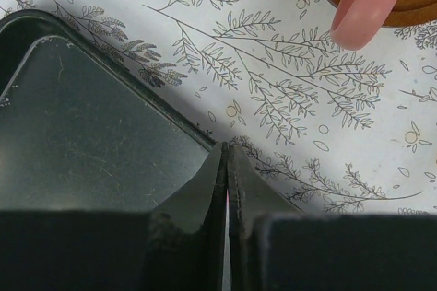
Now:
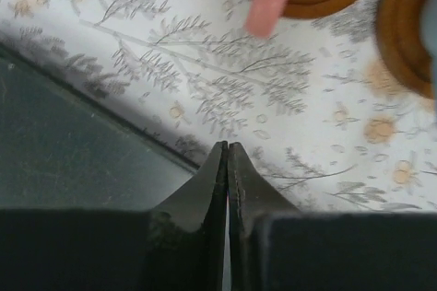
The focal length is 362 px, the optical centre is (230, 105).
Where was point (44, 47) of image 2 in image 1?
[104, 29]
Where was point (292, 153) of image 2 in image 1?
[352, 170]
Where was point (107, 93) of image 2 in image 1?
[163, 83]
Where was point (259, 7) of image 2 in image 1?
[356, 16]
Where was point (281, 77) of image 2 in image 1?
[351, 88]
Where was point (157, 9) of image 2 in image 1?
[224, 0]
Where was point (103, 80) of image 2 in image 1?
[160, 69]
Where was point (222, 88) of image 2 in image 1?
[284, 92]
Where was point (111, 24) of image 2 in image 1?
[174, 11]
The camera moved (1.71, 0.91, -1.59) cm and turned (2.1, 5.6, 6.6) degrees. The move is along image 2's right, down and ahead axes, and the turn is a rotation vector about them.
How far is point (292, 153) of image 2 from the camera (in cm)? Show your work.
Same point in image 1: (352, 170)
Lens distortion: small
With the camera's turn undone = (352, 170) rotated by (-2.1, -5.6, -6.6) degrees = (322, 170)
Parallax in x = 322 - 292 = 30 px
Pixels from centre = 322 - 230 = 92 px
Depth = (focal length * move right - pixels from centre * move ahead) / parallax = (362 * 1.71 - 92 * (-1.59)) / 30 = (619.02 - (-146.28)) / 30 = 765.3 / 30 = 25.5 cm
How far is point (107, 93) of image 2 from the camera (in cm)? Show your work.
Same point in image 1: (163, 83)
Lens distortion: small
With the camera's turn undone = (163, 83) rotated by (-2.1, -5.6, -6.6) degrees = (124, 106)
Parallax in x = 124 - 107 = 17 px
Pixels from centre = 124 - 230 = -106 px
Depth = (focal length * move right - pixels from centre * move ahead) / parallax = (362 * 1.71 - (-106) * (-1.59)) / 17 = (619.02 - 168.54) / 17 = 450.48 / 17 = 26.5 cm
